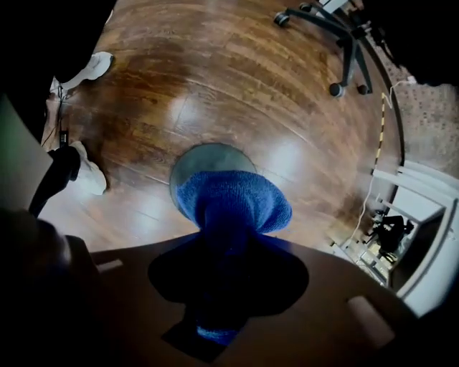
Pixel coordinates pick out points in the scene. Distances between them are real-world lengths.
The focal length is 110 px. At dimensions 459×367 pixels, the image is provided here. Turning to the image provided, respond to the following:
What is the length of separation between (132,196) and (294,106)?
2.185 feet

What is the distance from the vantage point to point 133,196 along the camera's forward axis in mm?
317

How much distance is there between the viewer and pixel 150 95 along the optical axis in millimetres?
235

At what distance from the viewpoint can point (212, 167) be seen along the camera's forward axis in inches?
12.50

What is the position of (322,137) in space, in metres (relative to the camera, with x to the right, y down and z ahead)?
(0.369, -0.171, 0.349)

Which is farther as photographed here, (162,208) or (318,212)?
(318,212)

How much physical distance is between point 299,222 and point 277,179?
0.285m

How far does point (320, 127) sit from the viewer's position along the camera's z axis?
336 millimetres

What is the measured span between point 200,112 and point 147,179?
10.69 inches

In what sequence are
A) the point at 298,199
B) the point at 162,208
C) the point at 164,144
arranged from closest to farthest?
the point at 164,144 < the point at 162,208 < the point at 298,199

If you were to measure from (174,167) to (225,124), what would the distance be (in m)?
0.200

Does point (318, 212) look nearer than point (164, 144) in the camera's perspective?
No

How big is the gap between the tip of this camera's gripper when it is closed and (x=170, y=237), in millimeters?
412

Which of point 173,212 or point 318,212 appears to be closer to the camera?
point 173,212

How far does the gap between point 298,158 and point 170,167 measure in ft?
1.456

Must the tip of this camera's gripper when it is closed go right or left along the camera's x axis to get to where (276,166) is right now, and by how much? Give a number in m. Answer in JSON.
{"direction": "right", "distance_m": 0.163}

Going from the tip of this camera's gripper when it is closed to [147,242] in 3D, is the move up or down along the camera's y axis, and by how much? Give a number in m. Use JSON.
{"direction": "down", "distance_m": 0.229}

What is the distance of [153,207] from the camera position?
0.339 m

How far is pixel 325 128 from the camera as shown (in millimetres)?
340

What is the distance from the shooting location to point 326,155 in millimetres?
375

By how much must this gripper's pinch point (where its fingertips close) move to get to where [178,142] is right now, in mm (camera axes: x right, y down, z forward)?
(-147, -162, 187)

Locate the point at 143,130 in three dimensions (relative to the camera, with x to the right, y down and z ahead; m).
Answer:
(-0.271, -0.151, 0.262)

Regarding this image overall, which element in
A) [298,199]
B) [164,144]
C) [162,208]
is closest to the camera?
[164,144]

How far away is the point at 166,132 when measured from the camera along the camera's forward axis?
27.8 cm

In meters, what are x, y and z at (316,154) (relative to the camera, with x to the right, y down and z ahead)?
(0.347, -0.101, 0.367)

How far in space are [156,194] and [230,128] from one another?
0.327 meters

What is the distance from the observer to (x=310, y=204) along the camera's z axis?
0.436m
